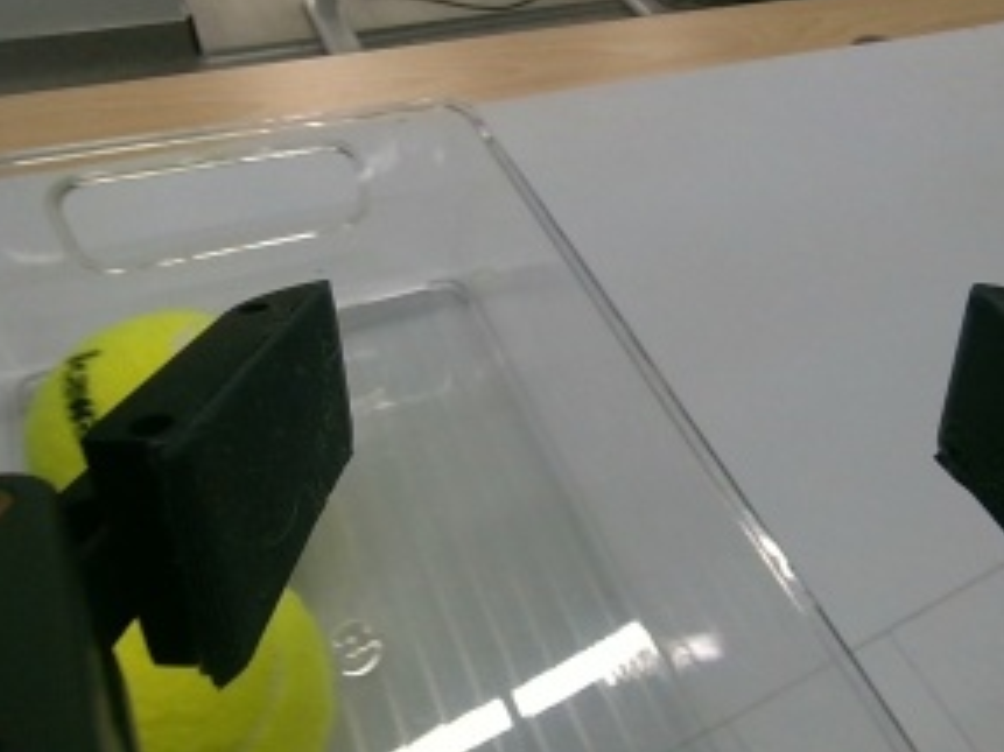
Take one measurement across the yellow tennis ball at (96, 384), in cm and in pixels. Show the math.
Actual span: about 4.4 cm
Opposite edges: (29, 463), (159, 312)
Apparent span = sqrt((159 - 29)^2 + (463 - 312)^2) = 199 px
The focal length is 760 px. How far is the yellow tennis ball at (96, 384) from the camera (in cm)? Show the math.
Depth = focal length * actual span / apparent span = 760 * 4.4 / 199 = 16.8 cm
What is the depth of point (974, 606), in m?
0.234
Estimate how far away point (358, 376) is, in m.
0.254
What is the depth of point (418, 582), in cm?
21.2
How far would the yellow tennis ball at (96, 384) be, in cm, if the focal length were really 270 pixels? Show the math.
Depth = focal length * actual span / apparent span = 270 * 4.4 / 199 = 6.0 cm
